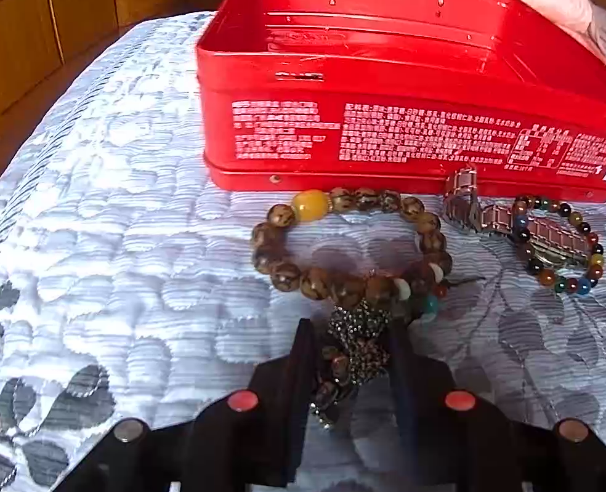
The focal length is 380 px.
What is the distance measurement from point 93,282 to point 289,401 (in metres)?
0.10

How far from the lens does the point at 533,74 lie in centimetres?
25.7

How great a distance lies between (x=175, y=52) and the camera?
270 millimetres

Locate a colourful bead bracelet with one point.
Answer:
(559, 242)

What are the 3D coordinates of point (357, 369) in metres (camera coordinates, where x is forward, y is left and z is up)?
(0.116, -0.017, -0.039)

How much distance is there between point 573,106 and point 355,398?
153 mm

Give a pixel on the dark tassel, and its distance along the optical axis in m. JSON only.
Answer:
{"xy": [353, 353], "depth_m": 0.117}

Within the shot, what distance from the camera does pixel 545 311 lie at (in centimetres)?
13.6

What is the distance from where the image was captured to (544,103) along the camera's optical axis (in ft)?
0.42

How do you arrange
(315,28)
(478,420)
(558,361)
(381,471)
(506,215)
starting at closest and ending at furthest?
1. (478,420)
2. (381,471)
3. (558,361)
4. (506,215)
5. (315,28)

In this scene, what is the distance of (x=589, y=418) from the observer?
0.10 metres

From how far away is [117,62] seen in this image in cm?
26.2

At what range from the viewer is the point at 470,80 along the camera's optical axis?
125 millimetres

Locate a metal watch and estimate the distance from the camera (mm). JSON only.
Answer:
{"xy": [510, 221], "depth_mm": 159}

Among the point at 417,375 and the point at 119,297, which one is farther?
the point at 119,297

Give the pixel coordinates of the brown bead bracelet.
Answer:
(350,246)

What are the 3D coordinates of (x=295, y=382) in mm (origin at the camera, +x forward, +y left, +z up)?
(84, 2, -31)

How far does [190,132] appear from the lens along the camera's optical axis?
0.20 meters

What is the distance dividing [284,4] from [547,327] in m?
0.32

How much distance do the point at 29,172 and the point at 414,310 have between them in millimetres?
220

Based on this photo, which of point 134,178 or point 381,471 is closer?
point 381,471

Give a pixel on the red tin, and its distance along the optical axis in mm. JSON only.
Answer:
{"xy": [411, 82], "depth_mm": 127}
